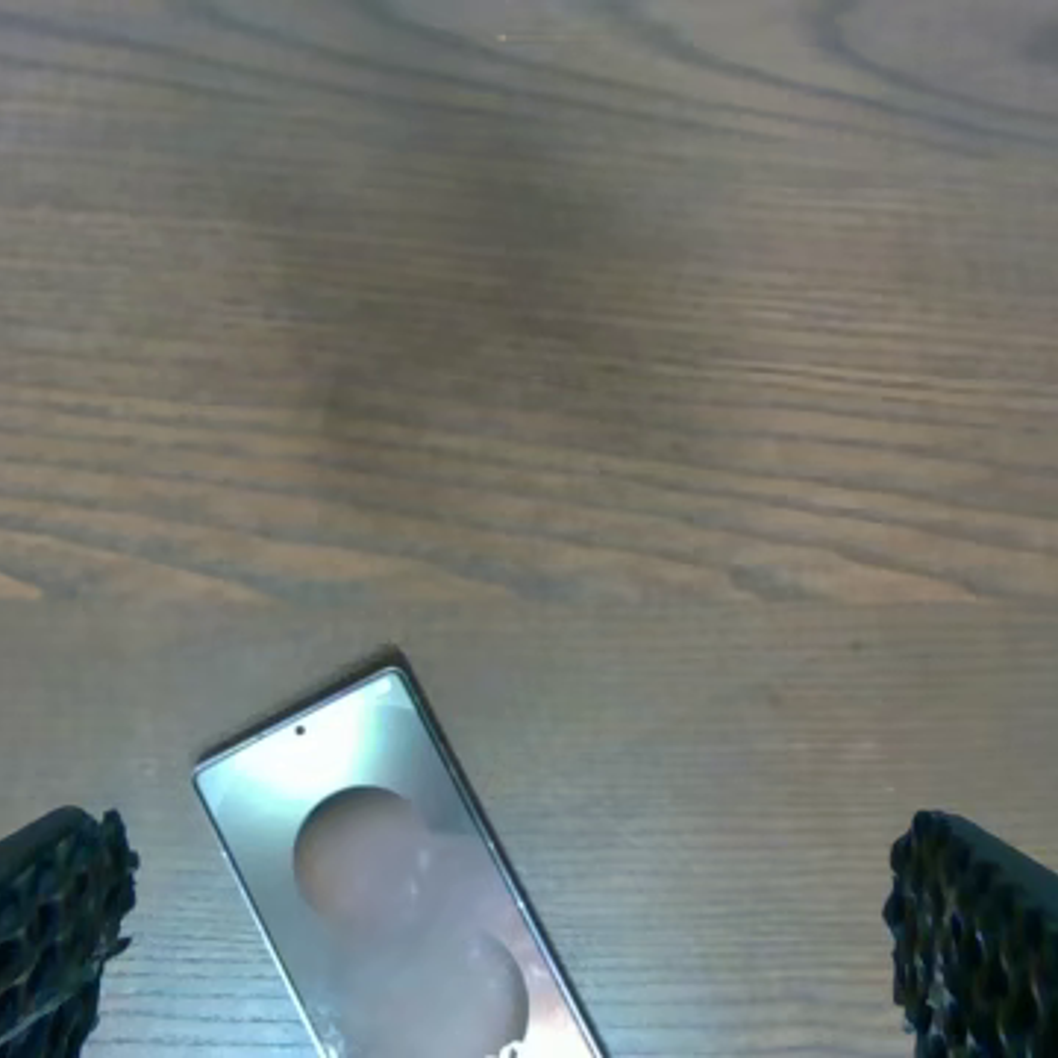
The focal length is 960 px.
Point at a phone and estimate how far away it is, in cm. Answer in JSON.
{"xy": [398, 924], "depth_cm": 31.4}
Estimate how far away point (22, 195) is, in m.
0.34
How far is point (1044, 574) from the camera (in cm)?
37.0
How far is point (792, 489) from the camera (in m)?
0.36
